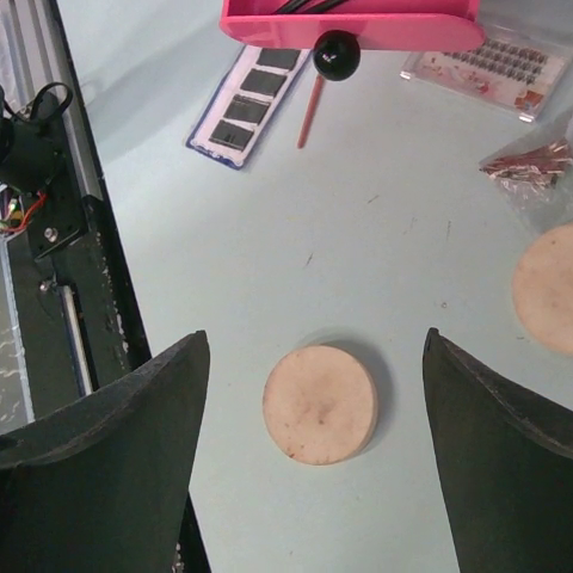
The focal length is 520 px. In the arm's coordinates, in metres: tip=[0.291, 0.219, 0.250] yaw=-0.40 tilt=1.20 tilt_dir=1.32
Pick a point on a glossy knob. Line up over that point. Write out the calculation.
Glossy knob: pixel (338, 48)
Spot straight below the gripper: (433, 397)
Gap right in the picture ~ -0.027 m
Gap up in the picture ~ 0.202 m
Picture right, in the arm's axes = (cos(yaw), sin(yaw)) = (cos(-0.40), sin(-0.40)) = (0.921, -0.389)
Picture up, in the arm's axes = (-sin(yaw), cos(yaw)) = (0.389, 0.921)
Move = gap right * picture right + gap up * picture up = -0.027 * (0.921, -0.389) + 0.202 * (0.389, 0.921) = (0.054, 0.197) m
Target = tip + move = (0.291, 0.219) + (0.054, 0.197) = (0.345, 0.416) m
Distance to move = sqrt(0.054**2 + 0.197**2) = 0.204 m
Lined up to begin with (within 0.02 m)? 0.204 >= 0.02, so no
